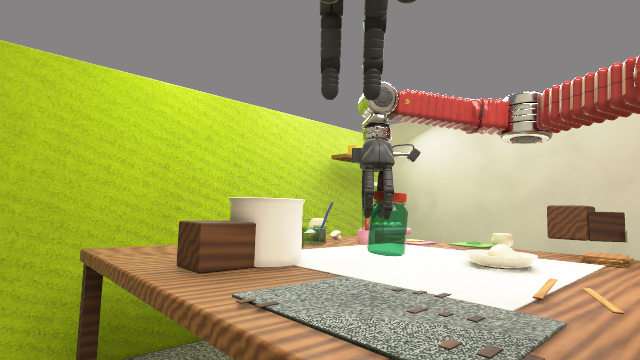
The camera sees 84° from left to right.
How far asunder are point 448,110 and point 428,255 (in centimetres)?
109.2

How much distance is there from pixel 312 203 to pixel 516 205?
1.729 meters

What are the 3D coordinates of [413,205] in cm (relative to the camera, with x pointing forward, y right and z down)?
(369.3, 96.9, 26.4)

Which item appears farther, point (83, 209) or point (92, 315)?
point (83, 209)

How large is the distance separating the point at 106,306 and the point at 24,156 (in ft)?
3.083

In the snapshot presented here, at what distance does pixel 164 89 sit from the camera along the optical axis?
236.8 cm

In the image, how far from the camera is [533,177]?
9.517ft

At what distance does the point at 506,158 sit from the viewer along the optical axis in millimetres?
3064

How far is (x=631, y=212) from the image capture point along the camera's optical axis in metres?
2.445

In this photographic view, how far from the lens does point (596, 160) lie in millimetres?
2608

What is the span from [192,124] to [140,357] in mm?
1520

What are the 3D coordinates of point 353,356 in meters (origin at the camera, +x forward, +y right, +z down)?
(0.518, 0.049, 0.257)

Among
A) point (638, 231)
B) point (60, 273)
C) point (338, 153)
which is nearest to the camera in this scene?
point (60, 273)

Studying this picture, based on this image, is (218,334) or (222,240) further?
(222,240)

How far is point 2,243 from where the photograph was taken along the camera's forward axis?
1789 millimetres

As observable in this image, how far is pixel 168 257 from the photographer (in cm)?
145.0

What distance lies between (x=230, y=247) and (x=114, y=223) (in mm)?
1331

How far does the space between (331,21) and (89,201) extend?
2.222 m

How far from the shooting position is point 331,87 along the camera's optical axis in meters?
0.306

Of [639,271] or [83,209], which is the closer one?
[639,271]

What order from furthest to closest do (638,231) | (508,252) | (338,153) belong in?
(338,153), (638,231), (508,252)

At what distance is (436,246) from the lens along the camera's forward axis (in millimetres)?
2245

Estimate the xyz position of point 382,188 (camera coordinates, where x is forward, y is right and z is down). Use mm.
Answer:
(805, 141, 19)
